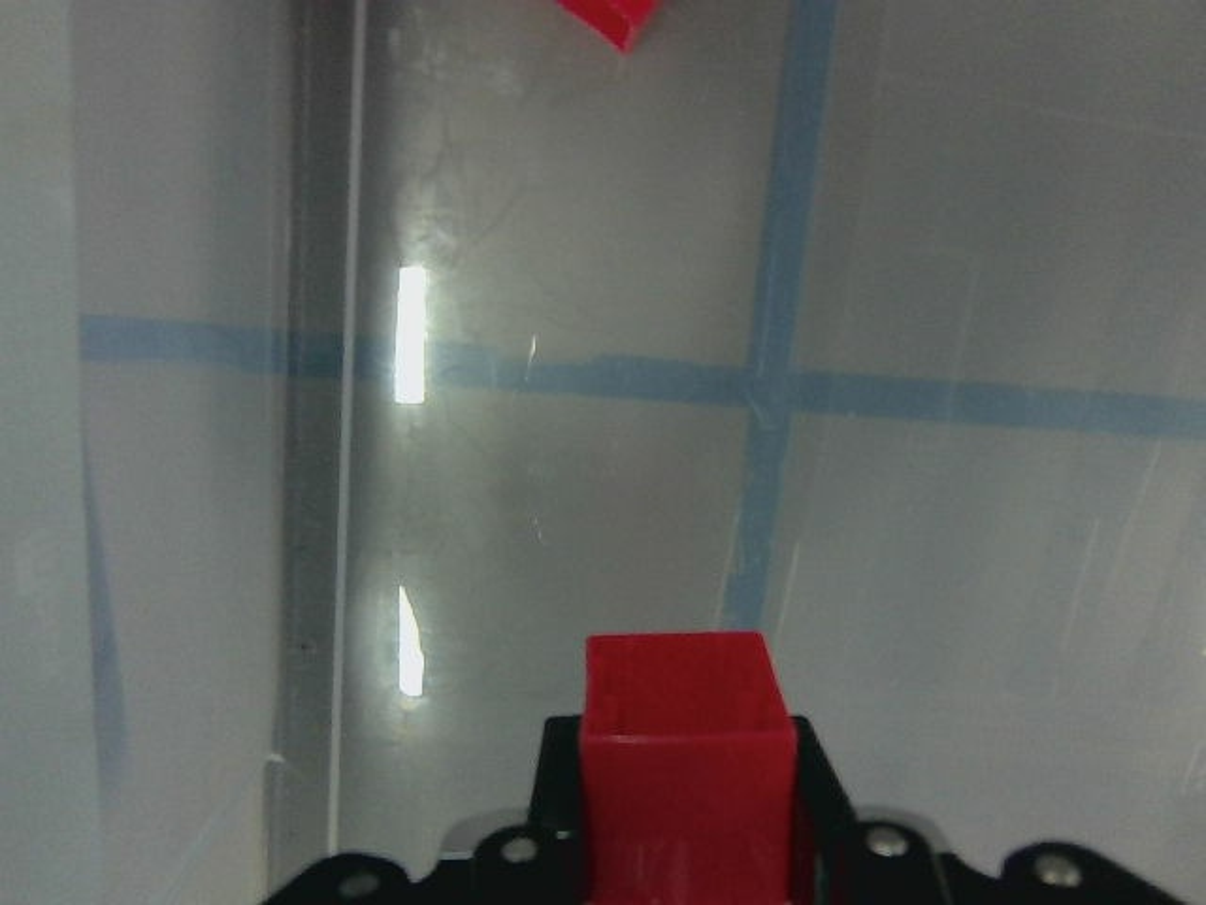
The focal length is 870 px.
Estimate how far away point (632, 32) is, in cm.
18.7
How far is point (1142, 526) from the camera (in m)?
0.228
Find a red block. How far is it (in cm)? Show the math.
Position in the image: (688, 734)
Opposite edges: (581, 768), (794, 768)
Span in pixels = 794 - 581 = 213 px
Actual span ≈ 3.2 cm
Depth = focal length · actual span / span in pixels = 870 · 3.2 / 213 = 13.1 cm
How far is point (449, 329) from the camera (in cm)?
20.6
